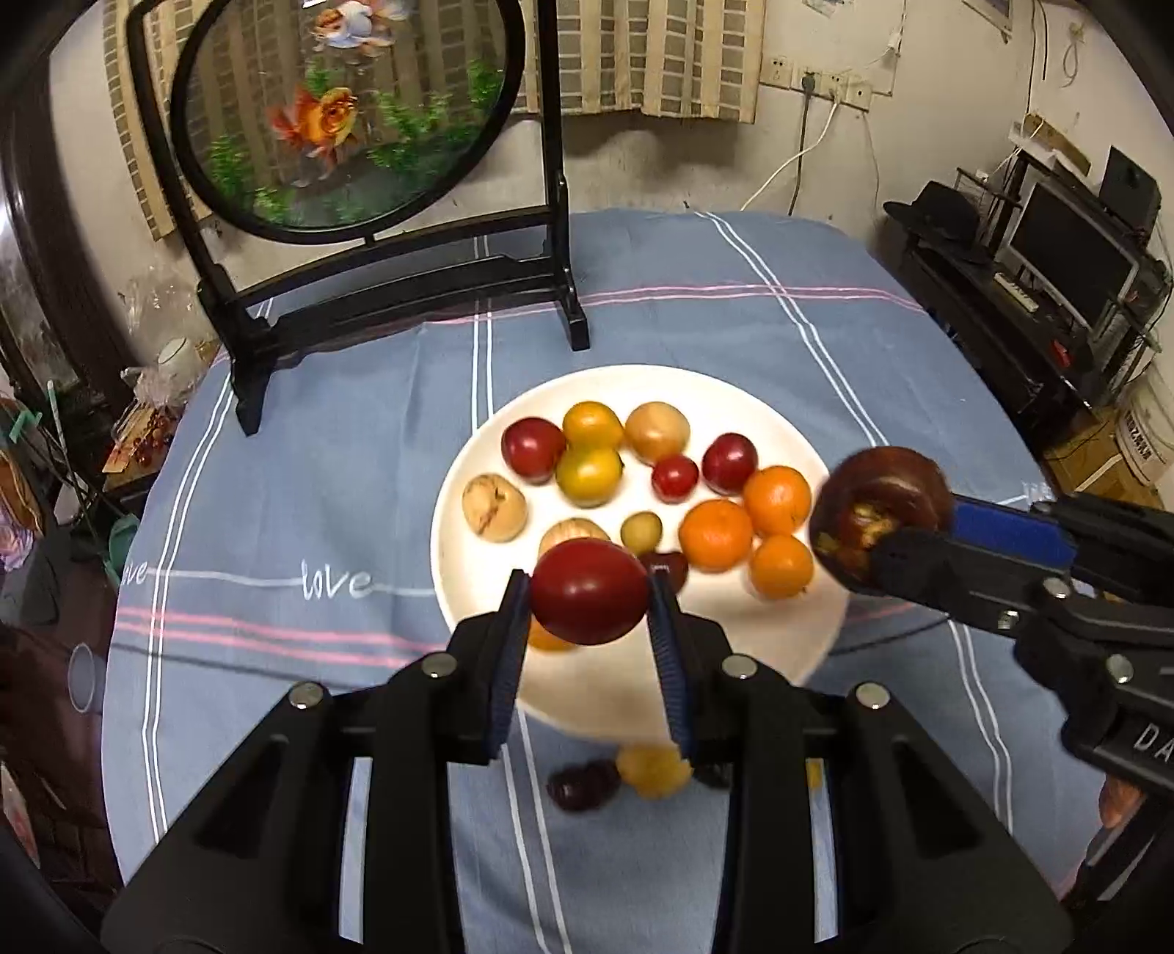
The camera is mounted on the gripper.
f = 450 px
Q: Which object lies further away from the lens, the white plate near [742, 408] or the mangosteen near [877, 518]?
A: I think the white plate.
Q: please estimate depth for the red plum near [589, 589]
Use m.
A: 0.109 metres or so.
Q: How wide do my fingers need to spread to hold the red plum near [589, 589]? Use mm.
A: It's about 31 millimetres across.
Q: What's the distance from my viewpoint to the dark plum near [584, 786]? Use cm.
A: The dark plum near [584, 786] sits about 18.3 centimetres away.
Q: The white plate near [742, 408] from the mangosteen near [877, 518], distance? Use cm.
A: About 22.9 centimetres apart.
